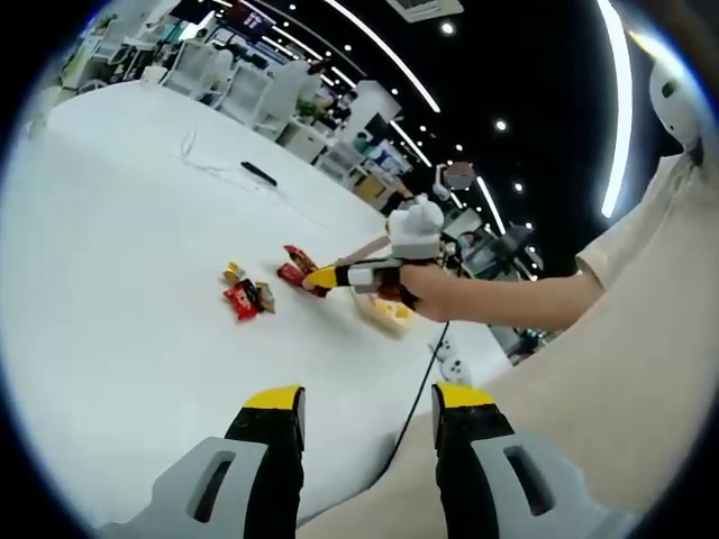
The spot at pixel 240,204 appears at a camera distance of 40cm.
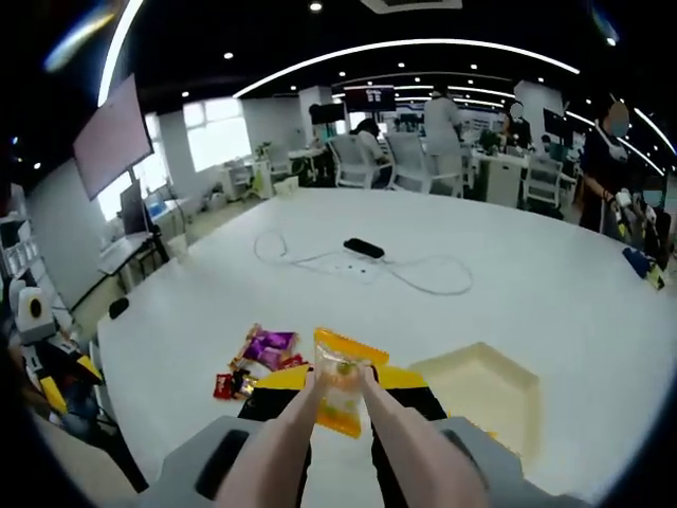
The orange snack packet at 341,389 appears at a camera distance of 12cm.
